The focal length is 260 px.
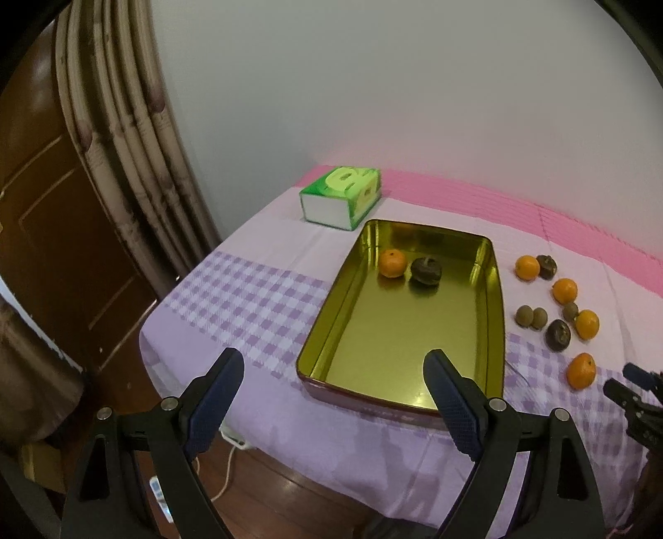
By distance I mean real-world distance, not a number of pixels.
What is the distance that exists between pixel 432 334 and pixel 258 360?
21.9 centimetres

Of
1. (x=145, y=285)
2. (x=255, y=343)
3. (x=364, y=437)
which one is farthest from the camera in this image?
(x=145, y=285)

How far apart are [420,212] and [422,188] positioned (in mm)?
115

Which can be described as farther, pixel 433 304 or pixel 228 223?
pixel 228 223

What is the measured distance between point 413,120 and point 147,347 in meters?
0.738

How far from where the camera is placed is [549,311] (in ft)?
0.901

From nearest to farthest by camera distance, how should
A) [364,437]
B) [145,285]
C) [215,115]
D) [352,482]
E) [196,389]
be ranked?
1. [196,389]
2. [352,482]
3. [364,437]
4. [215,115]
5. [145,285]

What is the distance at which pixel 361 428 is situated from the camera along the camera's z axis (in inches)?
8.88

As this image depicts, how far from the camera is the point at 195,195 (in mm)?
1104

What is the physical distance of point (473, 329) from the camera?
0.945ft

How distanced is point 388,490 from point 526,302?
0.312 metres

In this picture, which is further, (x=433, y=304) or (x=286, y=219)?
(x=286, y=219)

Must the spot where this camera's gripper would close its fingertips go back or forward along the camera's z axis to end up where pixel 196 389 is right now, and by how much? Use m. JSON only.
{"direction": "back", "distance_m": 0.057}

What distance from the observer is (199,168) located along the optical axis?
0.982 meters

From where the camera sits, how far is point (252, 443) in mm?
233

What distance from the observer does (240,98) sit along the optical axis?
0.634m

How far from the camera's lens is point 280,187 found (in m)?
0.867

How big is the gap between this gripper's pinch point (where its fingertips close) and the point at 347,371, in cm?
16.4

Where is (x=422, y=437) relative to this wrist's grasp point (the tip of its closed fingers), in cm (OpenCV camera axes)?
(9.0, 12.1, 7.7)

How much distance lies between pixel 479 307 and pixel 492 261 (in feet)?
0.225

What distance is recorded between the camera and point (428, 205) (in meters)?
0.503

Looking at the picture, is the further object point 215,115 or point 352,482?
point 215,115

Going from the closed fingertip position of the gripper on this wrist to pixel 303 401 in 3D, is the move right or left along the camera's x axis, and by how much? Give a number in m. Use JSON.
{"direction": "left", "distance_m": 0.030}

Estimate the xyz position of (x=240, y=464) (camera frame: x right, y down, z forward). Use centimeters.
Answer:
(-30.8, 62.1, 65.7)

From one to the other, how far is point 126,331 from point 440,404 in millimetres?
1581

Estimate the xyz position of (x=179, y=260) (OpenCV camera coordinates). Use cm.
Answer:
(-78.8, -10.2, 114.8)

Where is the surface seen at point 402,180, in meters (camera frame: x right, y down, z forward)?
(0.183, -0.256, 0.600)
